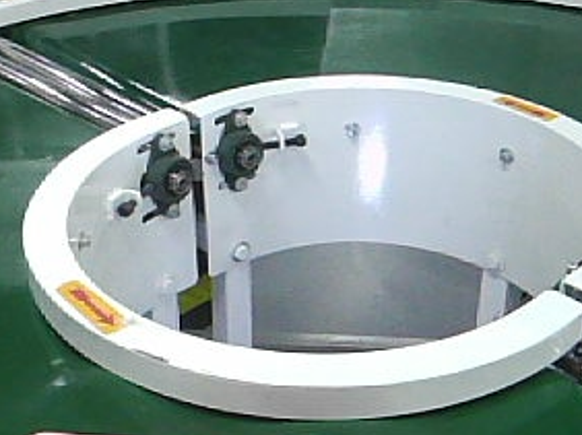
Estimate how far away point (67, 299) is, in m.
0.857
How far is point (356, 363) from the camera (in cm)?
77.7
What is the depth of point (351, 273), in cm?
240.0
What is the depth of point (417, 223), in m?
1.344
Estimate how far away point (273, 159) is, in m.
1.292
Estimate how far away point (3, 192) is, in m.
1.105
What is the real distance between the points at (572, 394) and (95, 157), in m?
0.561
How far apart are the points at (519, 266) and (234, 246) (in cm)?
36.1
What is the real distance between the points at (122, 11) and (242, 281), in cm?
58.4
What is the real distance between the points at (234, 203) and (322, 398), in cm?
55.4
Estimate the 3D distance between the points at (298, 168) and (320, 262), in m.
1.062
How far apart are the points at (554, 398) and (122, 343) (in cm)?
34.5
